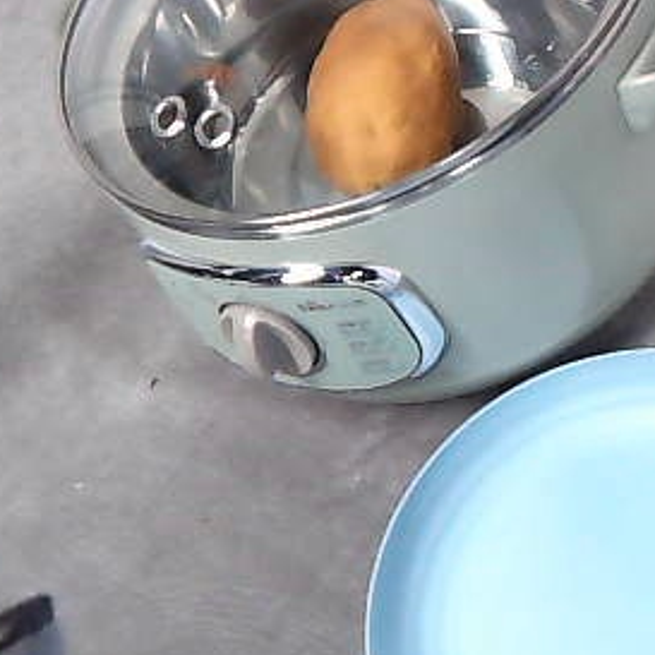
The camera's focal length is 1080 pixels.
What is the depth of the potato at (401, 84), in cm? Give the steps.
Physical size ~ 6.3 cm
Opposite edges: (308, 116), (456, 66)
Apparent size = sqrt((456 - 308)**2 + (116 - 66)**2) = 156 px
Depth = focal length * physical size / apparent size = 1080 * 6.3 / 156 = 43.6 cm
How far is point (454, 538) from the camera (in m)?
0.427
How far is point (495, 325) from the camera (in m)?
0.402
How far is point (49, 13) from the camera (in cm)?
71.3
